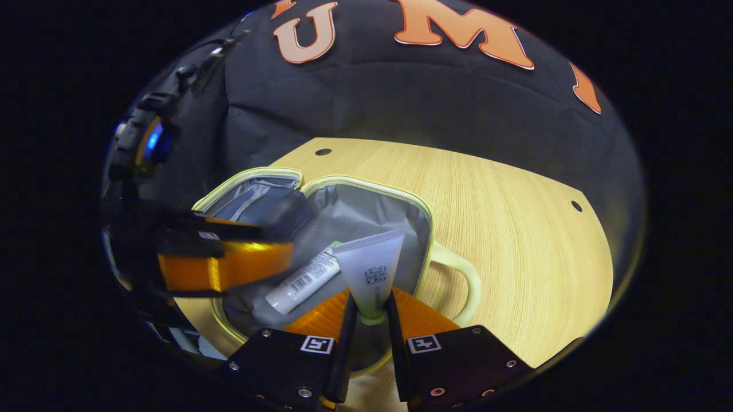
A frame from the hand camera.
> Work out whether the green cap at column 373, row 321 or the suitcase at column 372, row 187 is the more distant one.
suitcase
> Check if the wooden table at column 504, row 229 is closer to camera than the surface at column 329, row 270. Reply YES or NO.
NO.
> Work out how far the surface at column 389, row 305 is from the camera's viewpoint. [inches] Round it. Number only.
4
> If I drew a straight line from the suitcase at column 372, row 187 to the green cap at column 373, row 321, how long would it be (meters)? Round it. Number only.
0.22
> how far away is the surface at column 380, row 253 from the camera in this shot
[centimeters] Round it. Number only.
9
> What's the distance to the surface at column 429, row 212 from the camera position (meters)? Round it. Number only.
0.24
